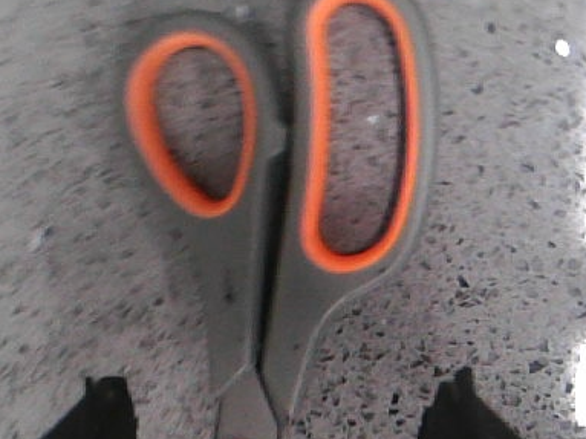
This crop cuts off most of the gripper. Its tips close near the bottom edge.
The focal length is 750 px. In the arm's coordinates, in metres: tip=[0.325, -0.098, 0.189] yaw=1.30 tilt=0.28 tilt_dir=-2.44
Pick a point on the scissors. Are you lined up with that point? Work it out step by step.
Scissors: pixel (273, 277)
Spot straight below the gripper: (338, 310)
Offset right in the image ≈ -0.016 m
Offset up in the image ≈ 0.006 m
Image right, in the arm's axes = (cos(yaw), sin(yaw)) = (cos(1.30), sin(1.30)) = (0.267, 0.964)
Image up, in the arm's axes = (-sin(yaw), cos(yaw)) = (-0.964, 0.267)
Move = offset right × image right + offset up × image up = -0.016 × (0.267, 0.964) + 0.006 × (-0.964, 0.267) = (-0.010, -0.014) m
New position = tip + move = (0.325, -0.098) + (-0.010, -0.014) = (0.315, -0.112) m
Distance to move = √((-0.010)² + (-0.014)²) = 0.017 m
Lined up (within 0.02 m)? 0.017 < 0.02, so yes
